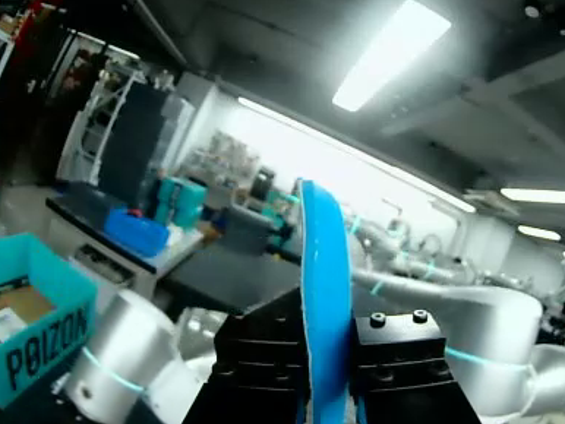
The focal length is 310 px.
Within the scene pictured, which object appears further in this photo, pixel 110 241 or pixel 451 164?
pixel 451 164

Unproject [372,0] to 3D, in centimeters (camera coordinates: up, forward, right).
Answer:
(199.2, 233.7, 79.6)

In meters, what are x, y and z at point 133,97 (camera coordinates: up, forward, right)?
(0.699, 1.740, -0.987)

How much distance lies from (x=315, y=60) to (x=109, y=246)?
12.037ft

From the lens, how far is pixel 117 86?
4.437 meters

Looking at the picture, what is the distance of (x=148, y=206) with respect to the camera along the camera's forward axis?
77.33 inches

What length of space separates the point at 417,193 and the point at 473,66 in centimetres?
304.5

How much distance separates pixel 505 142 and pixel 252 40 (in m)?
4.023

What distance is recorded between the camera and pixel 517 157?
3.431 metres

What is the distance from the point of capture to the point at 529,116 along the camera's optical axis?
2243 mm

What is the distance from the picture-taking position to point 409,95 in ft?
11.974

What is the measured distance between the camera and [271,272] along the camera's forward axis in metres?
2.175

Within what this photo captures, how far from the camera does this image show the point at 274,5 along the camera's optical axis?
3.113 meters

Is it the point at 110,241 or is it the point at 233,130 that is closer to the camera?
the point at 110,241

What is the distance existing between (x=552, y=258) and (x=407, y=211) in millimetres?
3674

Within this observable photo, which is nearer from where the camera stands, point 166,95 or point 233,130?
point 166,95

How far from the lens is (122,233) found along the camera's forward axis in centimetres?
147.8
